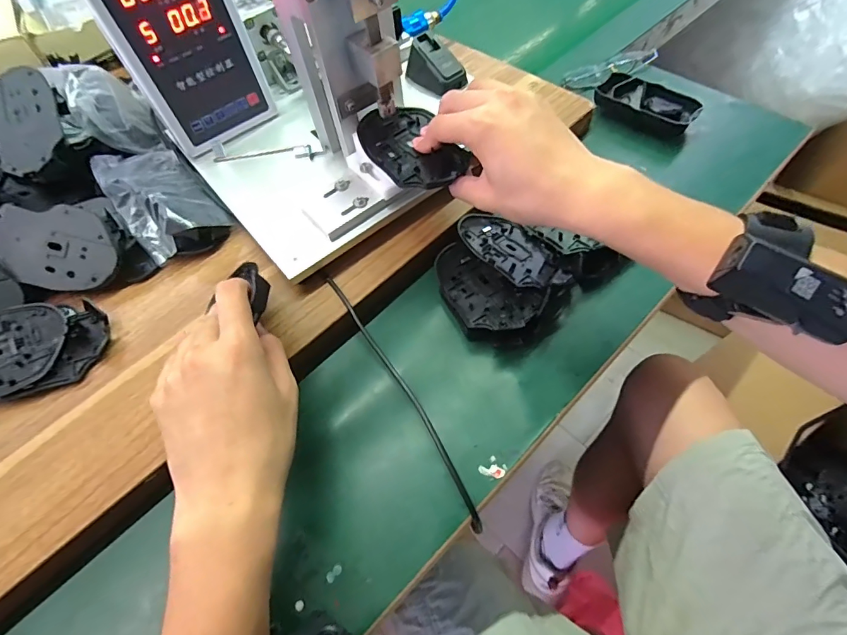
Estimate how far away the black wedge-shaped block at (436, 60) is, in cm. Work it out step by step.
Edges: (413, 38), (464, 86)
True size ≈ 7.7 cm
Size in pixels = √((464 - 413)² + (86 - 38)²) = 70 px
Focal length ≈ 440 px
Distance from the camera = focal length × true size / size in pixels = 440 × 7.7 / 70 = 48.4 cm
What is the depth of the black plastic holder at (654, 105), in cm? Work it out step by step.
Edges: (595, 88), (693, 121)
True size ≈ 11.8 cm
Size in pixels = √((693 - 595)² + (121 - 88)²) = 103 px
Distance from the camera = focal length × true size / size in pixels = 440 × 11.8 / 103 = 50.4 cm
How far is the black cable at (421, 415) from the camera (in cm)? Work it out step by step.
Edges: (333, 279), (483, 530)
True size ≈ 23.4 cm
Size in pixels = √((483 - 333)² + (530 - 279)²) = 292 px
Distance from the camera = focal length × true size / size in pixels = 440 × 23.4 / 292 = 35.3 cm
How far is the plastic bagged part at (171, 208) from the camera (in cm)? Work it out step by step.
Edges: (103, 155), (184, 250)
True size ≈ 12.1 cm
Size in pixels = √((184 - 103)² + (250 - 155)²) = 125 px
Distance from the camera = focal length × true size / size in pixels = 440 × 12.1 / 125 = 42.6 cm
